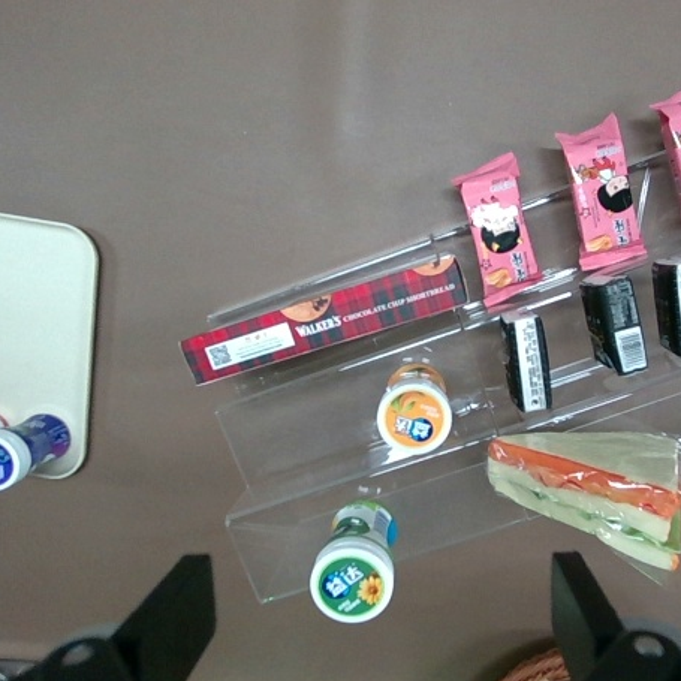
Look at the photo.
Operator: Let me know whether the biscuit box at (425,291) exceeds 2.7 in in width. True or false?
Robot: false
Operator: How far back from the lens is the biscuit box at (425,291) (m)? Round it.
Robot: 0.46 m
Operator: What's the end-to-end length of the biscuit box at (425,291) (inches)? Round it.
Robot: 9 in
